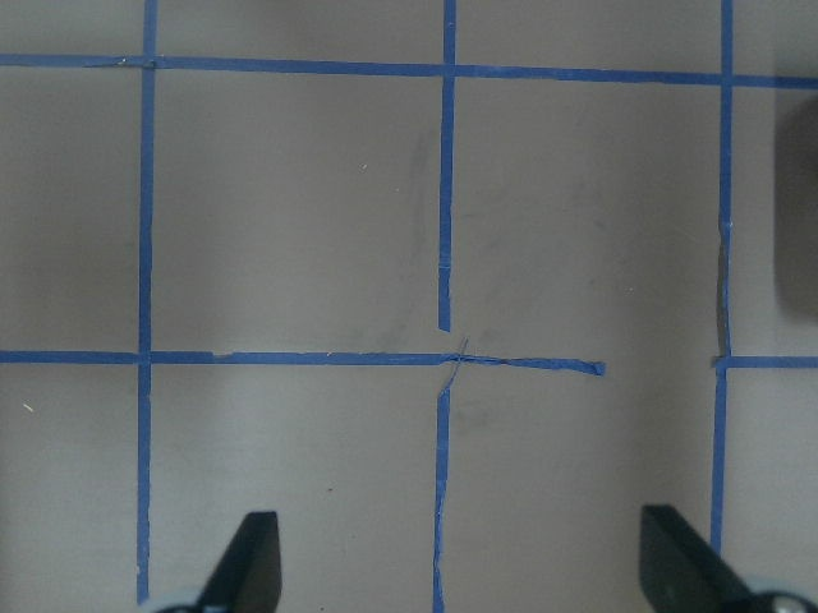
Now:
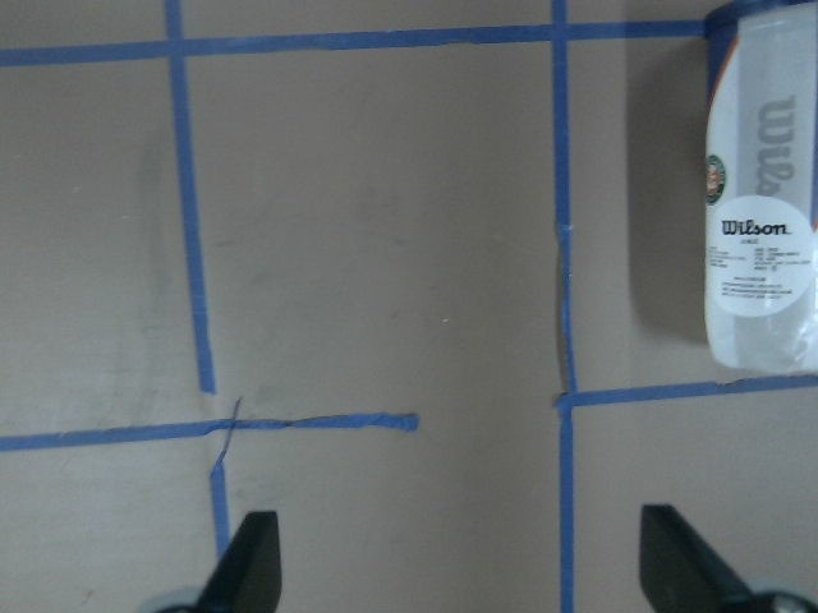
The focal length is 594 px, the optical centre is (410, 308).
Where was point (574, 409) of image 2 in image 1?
[728, 370]
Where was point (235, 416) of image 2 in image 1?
[463, 352]
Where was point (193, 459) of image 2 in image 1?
[427, 383]
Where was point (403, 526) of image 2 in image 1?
[585, 456]
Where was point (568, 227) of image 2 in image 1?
[729, 225]
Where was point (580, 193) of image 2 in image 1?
[739, 199]
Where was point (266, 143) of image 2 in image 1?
[509, 145]
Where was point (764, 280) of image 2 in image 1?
out of view
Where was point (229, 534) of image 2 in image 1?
[447, 448]
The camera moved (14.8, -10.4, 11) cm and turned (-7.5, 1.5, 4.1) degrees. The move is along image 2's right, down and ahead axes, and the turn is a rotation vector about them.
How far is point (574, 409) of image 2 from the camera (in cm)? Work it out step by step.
Same point in image 1: (728, 370)
Lens distortion: small
With the camera's turn undone = (728, 370) rotated by (7.5, -1.5, -4.1) degrees = (708, 270)
Disparity in y = 270 − 409 = -139 px
Pixels from centre = 270 − 308 = -38 px
Depth = (focal length × move down − pixels from centre × move ahead) / disparity = (594 × (-10.4) − (-38) × 11) / (-139) = (-6177.6 − (-418)) / (-139) = -5759.6 / (-139) = 41.4 cm
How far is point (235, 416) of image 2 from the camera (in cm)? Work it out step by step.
Same point in image 1: (463, 352)
Lens distortion: small
With the camera's turn undone = (463, 352) rotated by (7.5, -1.5, -4.1) degrees = (448, 271)
Disparity in x = 448 − 235 = 213 px
Pixels from centre = 448 − 410 = 38 px
Depth = (focal length × move right − pixels from centre × move ahead) / disparity = (594 × 14.8 − 38 × 11) / 213 = (8791.2 − 418) / 213 = 8373.2 / 213 = 39.3 cm
